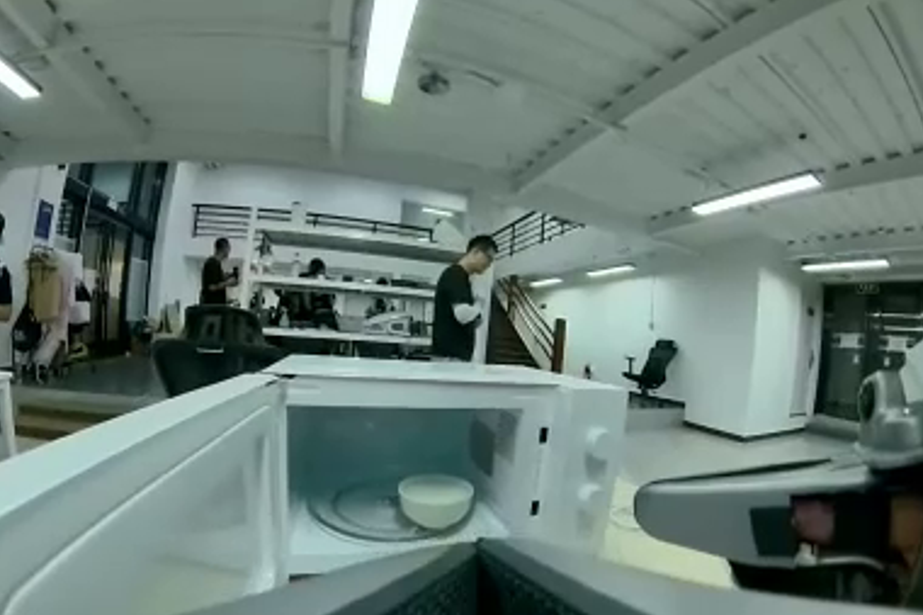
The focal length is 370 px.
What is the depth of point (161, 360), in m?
1.178
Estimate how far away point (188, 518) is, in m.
0.181
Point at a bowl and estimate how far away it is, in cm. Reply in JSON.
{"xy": [433, 501], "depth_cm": 46.8}
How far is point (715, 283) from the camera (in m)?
4.771
